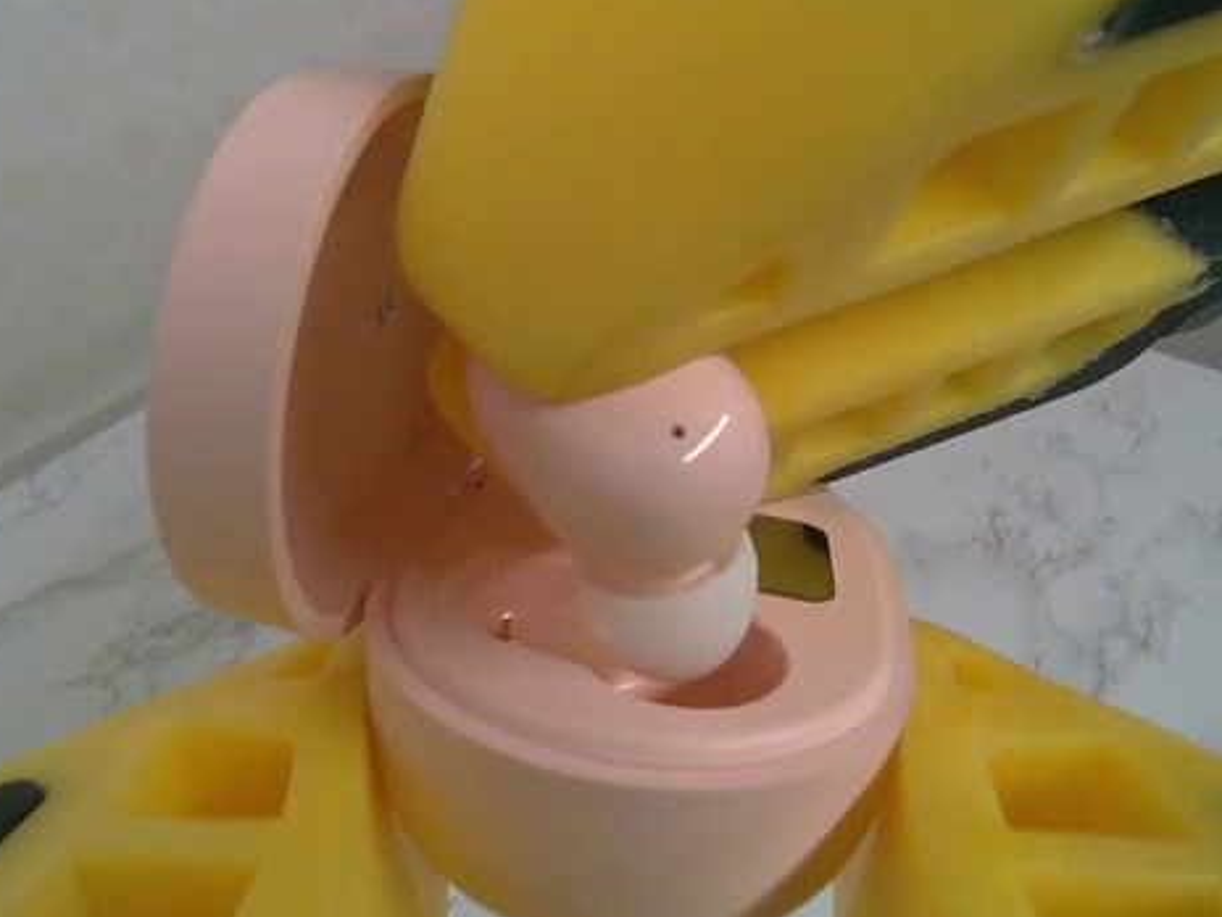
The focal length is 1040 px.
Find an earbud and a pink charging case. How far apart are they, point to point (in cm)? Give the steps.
Earbud: pixel (643, 475), depth ≈ 5.9 cm
Pink charging case: pixel (620, 810), depth ≈ 5.9 cm
Gap in the image plane ≈ 1.9 cm
Depth gap = 5.9 − 5.9 = 0.0 cm
Total distance = √(gap in the image plane² + depth gap²) = √(1.9² + 0.0²) = 1.9 cm
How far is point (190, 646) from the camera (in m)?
0.429
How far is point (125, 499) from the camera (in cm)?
50.2
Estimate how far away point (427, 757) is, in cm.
6.3
